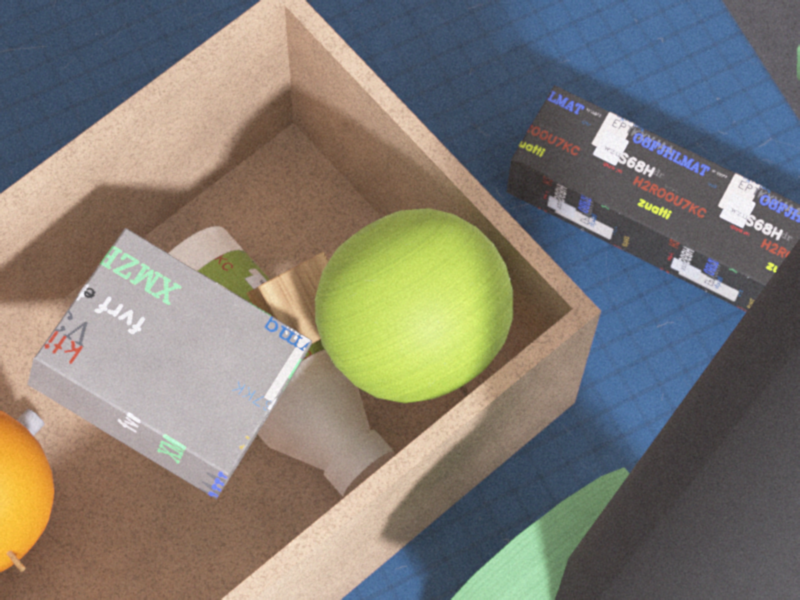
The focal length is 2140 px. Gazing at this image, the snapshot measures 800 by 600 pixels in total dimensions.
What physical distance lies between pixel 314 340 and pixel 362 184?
122 millimetres

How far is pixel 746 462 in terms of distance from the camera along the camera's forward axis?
2.093ft

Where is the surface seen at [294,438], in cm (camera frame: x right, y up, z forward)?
(-4.6, -6.0, 93.3)

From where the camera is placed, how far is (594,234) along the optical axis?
1.011 meters

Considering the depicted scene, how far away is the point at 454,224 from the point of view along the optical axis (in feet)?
2.823

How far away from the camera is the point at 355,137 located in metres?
0.962

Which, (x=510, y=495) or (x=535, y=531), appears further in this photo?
(x=510, y=495)

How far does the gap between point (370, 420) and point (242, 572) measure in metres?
0.091

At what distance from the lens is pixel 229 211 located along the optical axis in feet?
3.322

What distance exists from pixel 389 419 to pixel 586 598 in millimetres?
231

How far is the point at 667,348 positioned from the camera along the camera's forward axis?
3.261 feet

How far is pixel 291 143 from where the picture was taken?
1025 millimetres

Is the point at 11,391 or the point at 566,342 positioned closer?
the point at 566,342

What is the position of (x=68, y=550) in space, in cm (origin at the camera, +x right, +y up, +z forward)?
(-14.8, -11.2, 95.3)

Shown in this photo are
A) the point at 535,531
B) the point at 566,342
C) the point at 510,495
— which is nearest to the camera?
the point at 535,531

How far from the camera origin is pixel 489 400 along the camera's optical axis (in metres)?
0.858

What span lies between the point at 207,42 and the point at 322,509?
215 mm

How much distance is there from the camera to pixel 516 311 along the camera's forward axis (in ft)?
3.073

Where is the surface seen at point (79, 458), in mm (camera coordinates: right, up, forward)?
(-145, -72, 968)

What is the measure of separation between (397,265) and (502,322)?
5.1 centimetres

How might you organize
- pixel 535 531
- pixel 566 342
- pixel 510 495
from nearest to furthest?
pixel 535 531 < pixel 566 342 < pixel 510 495

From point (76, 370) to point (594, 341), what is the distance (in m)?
0.261
